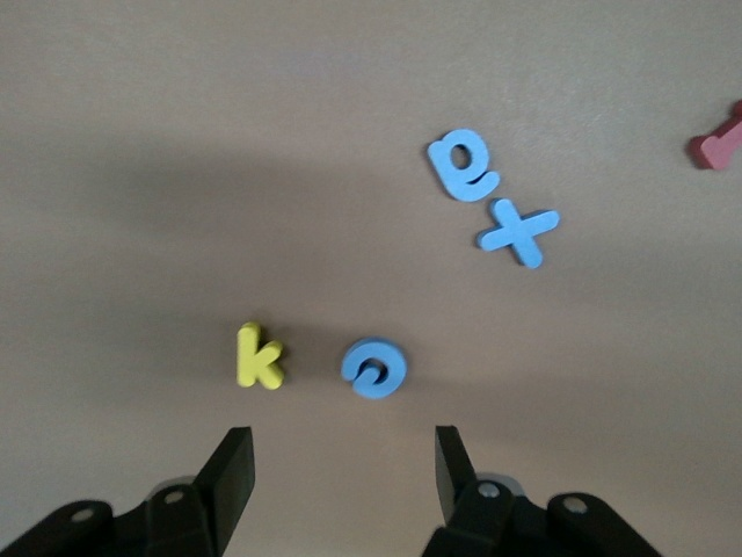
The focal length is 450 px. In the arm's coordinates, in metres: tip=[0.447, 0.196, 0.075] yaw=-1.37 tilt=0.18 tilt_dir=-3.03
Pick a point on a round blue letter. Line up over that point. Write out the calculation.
Round blue letter: pixel (373, 368)
Going straight down, the gripper lands at: (352, 360)
Gap right in the image ≈ 0.010 m
Gap up in the image ≈ -0.005 m
Image right, in the arm's axes = (cos(yaw), sin(yaw)) = (cos(-1.37), sin(-1.37)) = (0.199, -0.980)
Image up, in the arm's axes = (-sin(yaw), cos(yaw)) = (0.980, 0.199)
Move = gap right * image right + gap up * image up = 0.010 * (0.199, -0.980) + (-0.005) * (0.980, 0.199) = (-0.003, -0.011) m
Goal = tip + move = (0.447, 0.196) + (-0.003, -0.011) = (0.444, 0.185) m
Distance to move = sqrt((-0.003)^2 + (-0.011)^2) = 0.011 m
Lined up before moving (within 0.02 m)? 0.011 < 0.02, so yes
